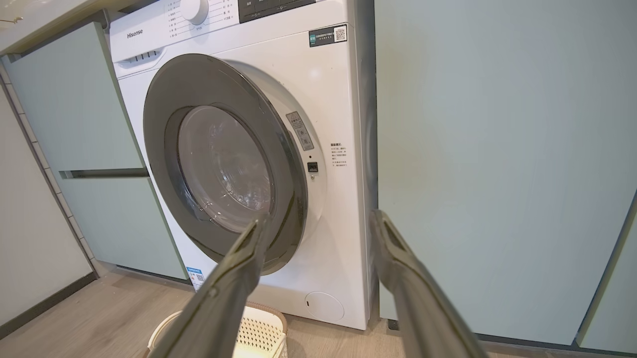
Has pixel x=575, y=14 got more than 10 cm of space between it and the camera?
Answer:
Yes
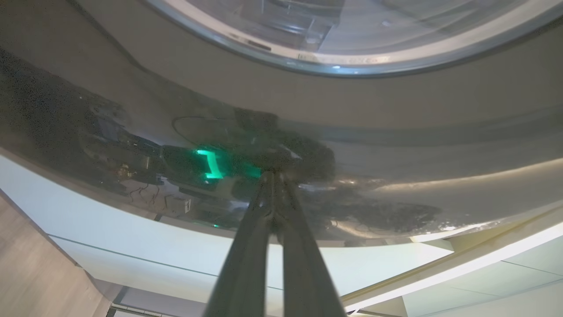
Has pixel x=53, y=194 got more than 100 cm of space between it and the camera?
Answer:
No
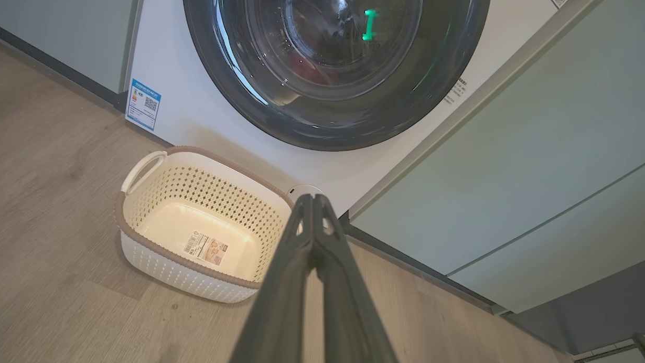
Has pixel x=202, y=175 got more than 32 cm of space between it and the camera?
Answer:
Yes
